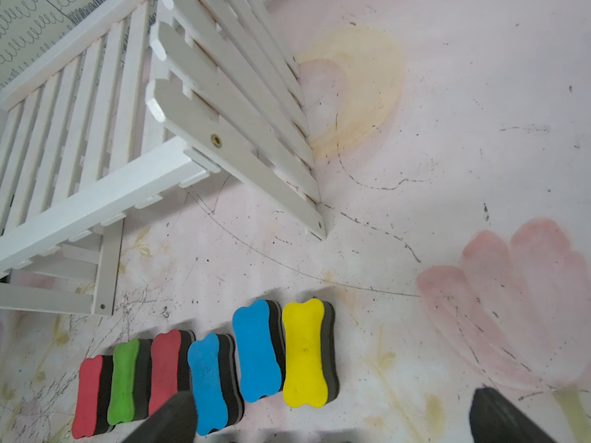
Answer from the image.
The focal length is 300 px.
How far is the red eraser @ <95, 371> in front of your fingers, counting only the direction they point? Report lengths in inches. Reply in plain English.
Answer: Along where the gripper points, the separation between its tips and the red eraser @ <95, 371> is 6.2 in.
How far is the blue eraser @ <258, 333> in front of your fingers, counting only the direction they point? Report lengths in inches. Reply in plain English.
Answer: Along where the gripper points, the separation between its tips and the blue eraser @ <258, 333> is 5.0 in.
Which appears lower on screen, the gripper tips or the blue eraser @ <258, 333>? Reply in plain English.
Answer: The gripper tips are lower in the photo.
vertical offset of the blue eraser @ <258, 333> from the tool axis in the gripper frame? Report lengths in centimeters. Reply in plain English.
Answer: The gripper's vertical error to the blue eraser @ <258, 333>, expressed in its own frame, is 9.1 cm down.
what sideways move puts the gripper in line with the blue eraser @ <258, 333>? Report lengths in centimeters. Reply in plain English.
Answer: The side offset from the fingertips to the blue eraser @ <258, 333> works out to 6.1 cm left.
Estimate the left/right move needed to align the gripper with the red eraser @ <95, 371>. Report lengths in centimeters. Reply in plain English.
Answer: The left/right displacement of the red eraser @ <95, 371> relative to the tool tip is 25.0 cm left.
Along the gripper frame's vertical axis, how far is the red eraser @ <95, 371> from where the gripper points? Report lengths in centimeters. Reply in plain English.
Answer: In the gripper's own frame, the vertical correction needed to align with the red eraser @ <95, 371> is 17.4 cm down.
